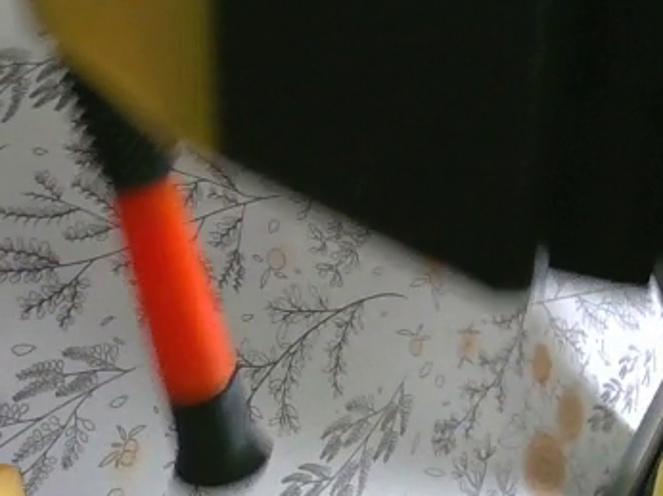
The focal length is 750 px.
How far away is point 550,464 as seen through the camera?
1.362 ft

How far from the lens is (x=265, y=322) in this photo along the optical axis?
0.296 m

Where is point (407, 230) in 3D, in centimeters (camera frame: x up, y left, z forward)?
(0.2, -0.7, 7.1)

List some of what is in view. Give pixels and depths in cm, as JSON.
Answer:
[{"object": "orange screwdriver", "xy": [167, 299], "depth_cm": 10.2}]

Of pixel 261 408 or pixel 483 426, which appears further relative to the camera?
pixel 483 426

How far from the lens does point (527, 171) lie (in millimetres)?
66

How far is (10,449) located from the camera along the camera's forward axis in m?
0.225

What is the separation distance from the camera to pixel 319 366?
1.024 feet

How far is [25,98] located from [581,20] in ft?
0.712

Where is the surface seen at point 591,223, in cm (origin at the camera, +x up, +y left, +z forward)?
(0.2, -2.5, 7.3)

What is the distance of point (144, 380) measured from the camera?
10.17 inches

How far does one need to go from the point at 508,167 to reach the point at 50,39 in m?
0.057

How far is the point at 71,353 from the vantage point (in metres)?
0.242

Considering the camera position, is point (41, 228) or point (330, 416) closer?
point (41, 228)

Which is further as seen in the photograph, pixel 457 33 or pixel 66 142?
pixel 66 142

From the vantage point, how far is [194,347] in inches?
4.09
